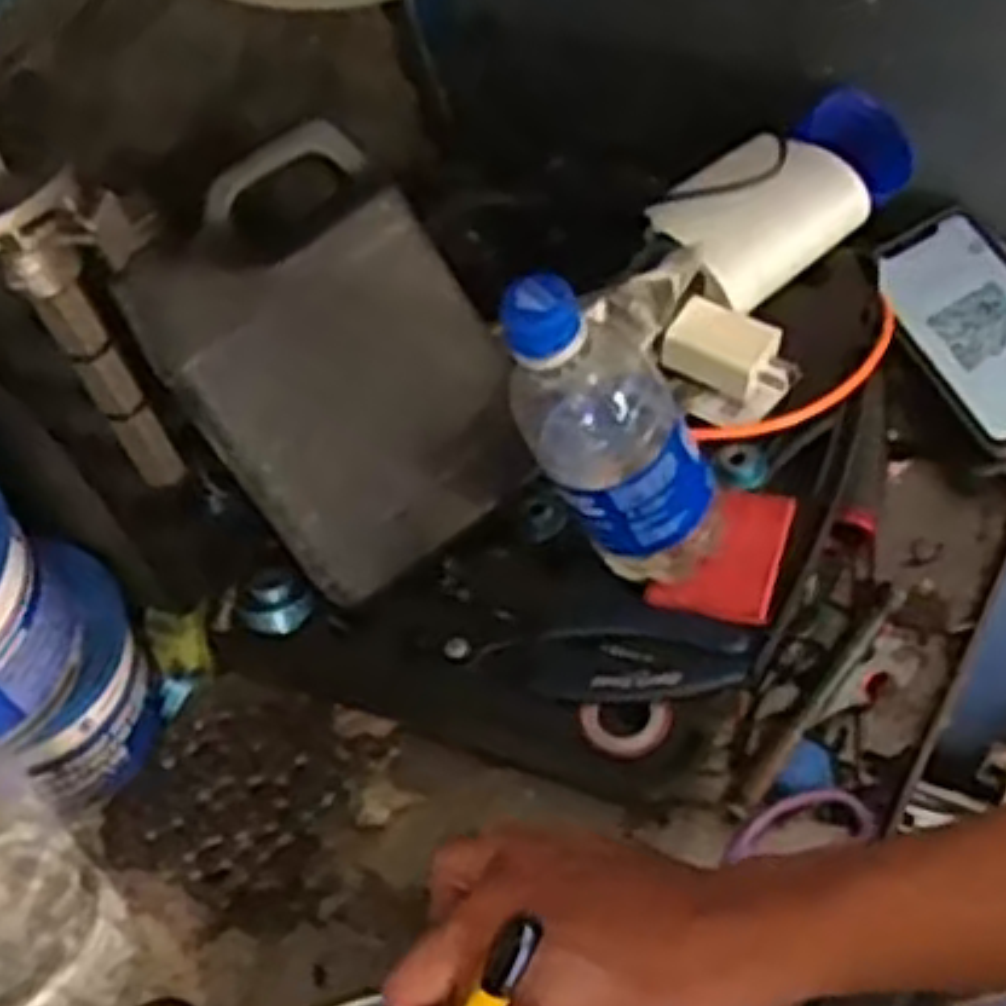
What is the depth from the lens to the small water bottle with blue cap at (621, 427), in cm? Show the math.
Edge pixels: (518, 278), (687, 571)
Real size parallel to the image plane ≈ 14.4 cm
Apparent size = √((687 - 518)² + (571 - 278)²) = 338 px
Focal length ≈ 1400 px
Depth = focal length · real size / apparent size = 1400 · 14.4 / 338 = 59.6 cm
